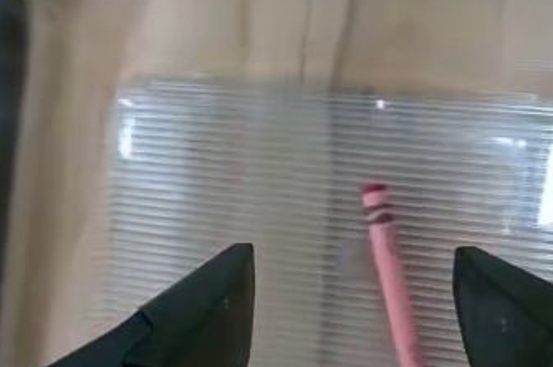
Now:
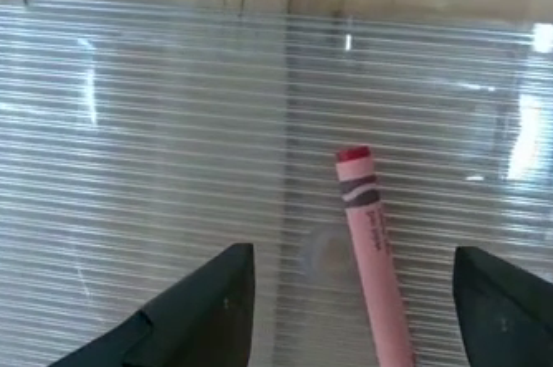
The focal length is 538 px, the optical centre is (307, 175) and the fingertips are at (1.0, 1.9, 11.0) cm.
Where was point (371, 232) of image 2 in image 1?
[386, 243]
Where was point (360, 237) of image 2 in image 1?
[378, 247]
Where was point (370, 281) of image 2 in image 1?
[385, 280]
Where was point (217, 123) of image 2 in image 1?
[280, 167]
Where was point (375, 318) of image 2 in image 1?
[389, 307]
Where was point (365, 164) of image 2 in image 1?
[382, 195]
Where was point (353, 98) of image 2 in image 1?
[377, 149]
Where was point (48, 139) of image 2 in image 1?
[160, 180]
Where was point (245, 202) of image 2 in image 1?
[298, 223]
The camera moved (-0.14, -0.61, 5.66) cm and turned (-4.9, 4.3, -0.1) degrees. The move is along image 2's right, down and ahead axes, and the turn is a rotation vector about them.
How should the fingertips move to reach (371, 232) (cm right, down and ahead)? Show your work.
Same point in image 1: (386, 243)
Lens distortion: small
Corrected for the turn = (386, 243) rotated by (4.9, -4.3, 0.1) degrees = (345, 196)
Shift in y = 196 - 232 = -36 px
Pixels from centre = 196 - 175 = 21 px
Depth = (focal length × move down - pixels from centre × move ahead) / shift = (538 × (-0.61) - 21 × 5.66) / (-36) = (-328.18 - 118.86) / (-36) = -447.04 / (-36) = 12.4 cm
Right of the camera = (x - centre x) × depth / focal length = (371 - 307) × 12.4 / 538 = 1.5 cm
Down from the camera = (y - centre y) × depth / focal length = (232 - 175) × 12.4 / 538 = 1.3 cm
Offset = (right, down, depth) - fingertips = (1.5, 1.3, 12.4) - (1.0, 1.9, 11.0) = (0.5, -0.6, 1.4) cm
Would closing now pinch that exact spot? no
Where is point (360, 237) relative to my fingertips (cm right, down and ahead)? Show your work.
Same point in image 1: (378, 247)
Lens distortion: small
Corrected for the turn = (378, 247) rotated by (4.9, -4.3, 0.1) degrees = (337, 200)
Shift in y = 200 - 237 = -37 px
Pixels from centre = 200 - 175 = 25 px
Depth = (focal length × move down - pixels from centre × move ahead) / shift = (538 × (-0.61) - 25 × 5.66) / (-37) = (-328.18 - 141.5) / (-37) = -469.68 / (-37) = 12.7 cm
Right of the camera = (x - centre x) × depth / focal length = (360 - 307) × 12.7 / 538 = 1.3 cm
Down from the camera = (y - centre y) × depth / focal length = (237 - 175) × 12.7 / 538 = 1.5 cm
Offset = (right, down, depth) - fingertips = (1.3, 1.5, 12.7) - (1.0, 1.9, 11.0) = (0.3, -0.4, 1.7) cm
Would closing now pinch that exact spot? no
